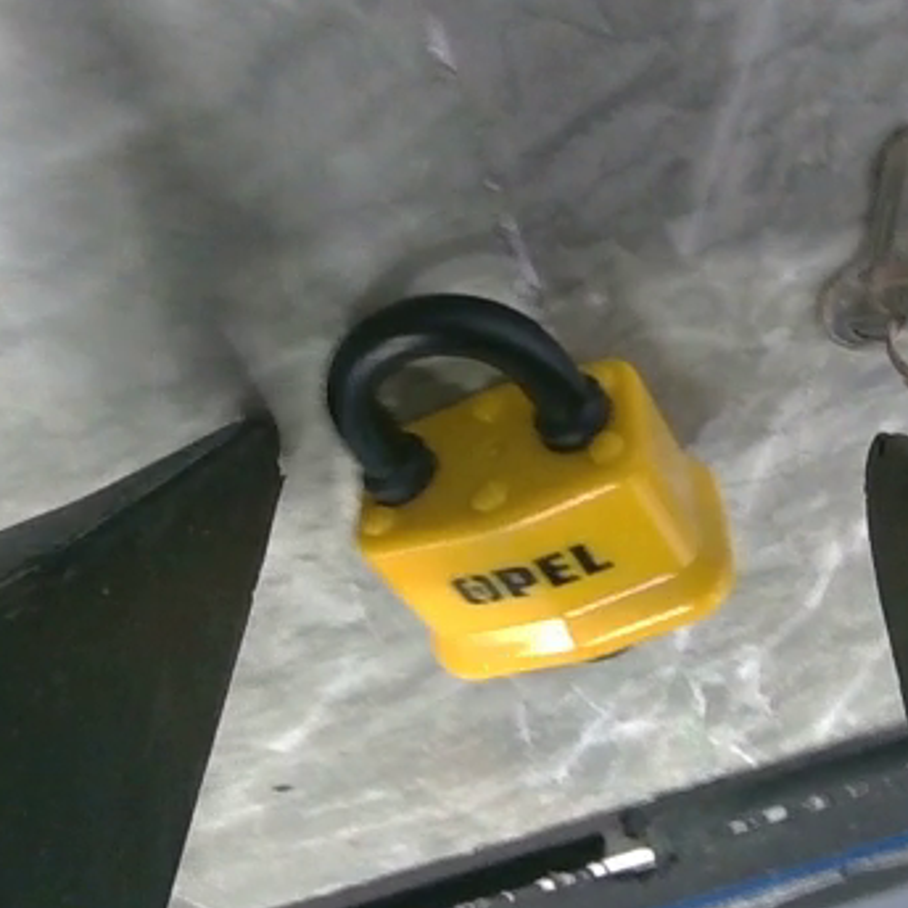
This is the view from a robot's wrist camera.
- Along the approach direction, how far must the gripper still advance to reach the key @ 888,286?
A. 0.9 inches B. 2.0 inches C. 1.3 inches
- A
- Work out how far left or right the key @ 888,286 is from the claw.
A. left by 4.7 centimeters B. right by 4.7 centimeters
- B
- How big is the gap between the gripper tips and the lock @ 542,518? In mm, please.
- 16 millimeters
